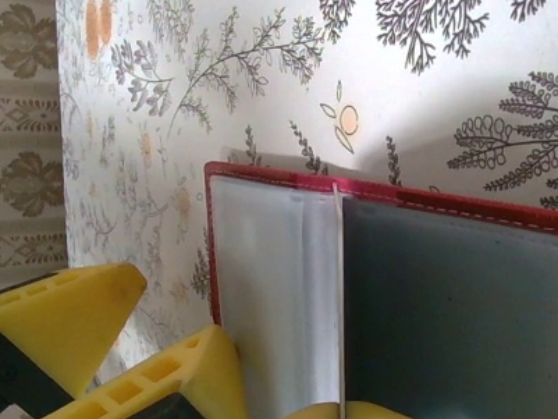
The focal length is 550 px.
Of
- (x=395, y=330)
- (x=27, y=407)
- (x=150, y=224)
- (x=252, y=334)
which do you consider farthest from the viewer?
(x=150, y=224)

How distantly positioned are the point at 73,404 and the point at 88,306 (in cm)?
10.0

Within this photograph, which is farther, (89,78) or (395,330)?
(89,78)

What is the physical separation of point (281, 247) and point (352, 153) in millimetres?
31

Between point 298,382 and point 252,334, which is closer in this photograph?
point 298,382

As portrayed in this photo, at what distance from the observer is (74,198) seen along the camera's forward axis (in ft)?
1.602

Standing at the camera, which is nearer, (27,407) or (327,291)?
(327,291)

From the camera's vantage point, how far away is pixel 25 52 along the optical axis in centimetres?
56.1

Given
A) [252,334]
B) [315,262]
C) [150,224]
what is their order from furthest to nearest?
[150,224]
[252,334]
[315,262]

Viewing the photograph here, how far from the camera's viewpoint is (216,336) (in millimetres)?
172

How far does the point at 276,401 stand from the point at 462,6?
114 mm

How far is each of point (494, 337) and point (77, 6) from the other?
1.347 ft

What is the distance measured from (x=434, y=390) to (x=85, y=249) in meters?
0.406

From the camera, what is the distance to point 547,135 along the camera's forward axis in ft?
0.283

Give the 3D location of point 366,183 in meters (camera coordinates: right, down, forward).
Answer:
(0.020, -0.006, 0.125)

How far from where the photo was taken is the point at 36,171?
0.592 meters

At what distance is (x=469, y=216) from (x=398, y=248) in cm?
1.7

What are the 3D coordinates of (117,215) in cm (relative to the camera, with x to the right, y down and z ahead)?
(-10.1, 0.4, 35.5)

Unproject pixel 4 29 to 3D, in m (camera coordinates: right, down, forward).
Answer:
(-0.260, -0.171, 0.548)

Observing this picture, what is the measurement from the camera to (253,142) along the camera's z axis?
18.1 cm

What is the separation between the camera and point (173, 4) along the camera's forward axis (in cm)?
23.8

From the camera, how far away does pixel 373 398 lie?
0.394ft

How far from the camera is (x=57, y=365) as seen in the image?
238mm
